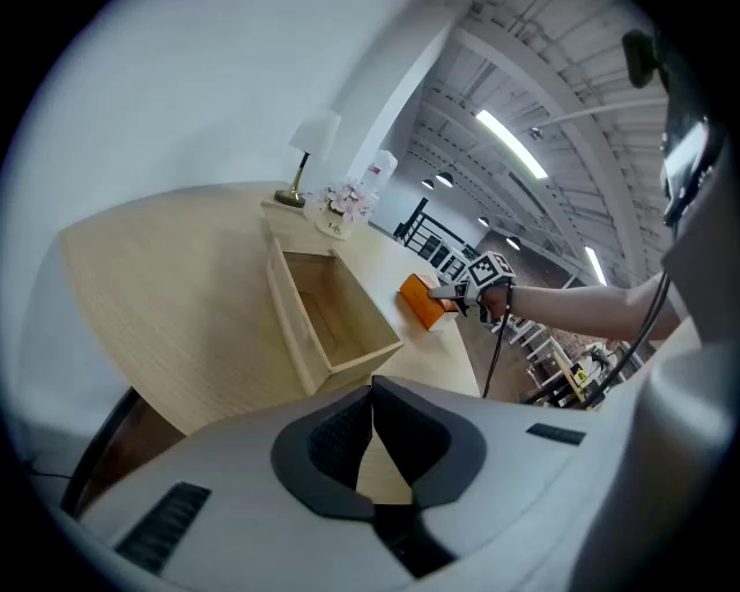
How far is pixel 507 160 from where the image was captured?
7.220 feet

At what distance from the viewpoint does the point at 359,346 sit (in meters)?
0.270

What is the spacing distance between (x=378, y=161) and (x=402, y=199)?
11.842 ft

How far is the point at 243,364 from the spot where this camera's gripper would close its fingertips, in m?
0.174

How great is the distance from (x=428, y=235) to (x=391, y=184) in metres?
2.204

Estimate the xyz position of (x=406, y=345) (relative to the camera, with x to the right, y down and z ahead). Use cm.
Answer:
(7.3, 10.9, 35.7)

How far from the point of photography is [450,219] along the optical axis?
477.6cm

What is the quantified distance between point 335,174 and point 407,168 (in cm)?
447.5

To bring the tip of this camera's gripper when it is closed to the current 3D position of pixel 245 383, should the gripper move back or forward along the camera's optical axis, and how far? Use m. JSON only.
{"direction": "forward", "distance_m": 0.048}

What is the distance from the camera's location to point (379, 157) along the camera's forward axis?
151.6 cm

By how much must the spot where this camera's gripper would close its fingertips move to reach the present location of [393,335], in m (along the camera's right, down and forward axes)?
(0.022, 0.004, 0.122)

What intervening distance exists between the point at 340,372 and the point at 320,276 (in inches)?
8.25

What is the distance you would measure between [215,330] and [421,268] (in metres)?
0.791

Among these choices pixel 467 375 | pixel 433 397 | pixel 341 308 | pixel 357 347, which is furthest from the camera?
pixel 467 375

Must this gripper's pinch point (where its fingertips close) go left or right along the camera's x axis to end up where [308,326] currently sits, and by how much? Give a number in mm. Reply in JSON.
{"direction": "left", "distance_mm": 73}

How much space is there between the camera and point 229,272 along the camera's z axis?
0.253 m

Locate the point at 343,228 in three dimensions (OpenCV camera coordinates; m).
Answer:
(-0.094, -0.222, 0.567)

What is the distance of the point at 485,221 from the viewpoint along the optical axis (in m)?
4.670

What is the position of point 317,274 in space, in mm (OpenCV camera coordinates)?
(-104, -37, 323)

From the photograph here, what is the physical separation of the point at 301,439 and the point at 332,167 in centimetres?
137.4

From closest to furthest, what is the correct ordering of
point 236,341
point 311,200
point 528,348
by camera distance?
point 236,341 → point 311,200 → point 528,348

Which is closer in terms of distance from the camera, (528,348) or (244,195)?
(244,195)

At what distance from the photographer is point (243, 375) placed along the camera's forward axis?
0.534ft

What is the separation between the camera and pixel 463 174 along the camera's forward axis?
156.60 inches

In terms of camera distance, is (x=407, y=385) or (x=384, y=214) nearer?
(x=407, y=385)

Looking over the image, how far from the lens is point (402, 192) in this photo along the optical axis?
15.323ft

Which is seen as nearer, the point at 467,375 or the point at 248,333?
the point at 248,333
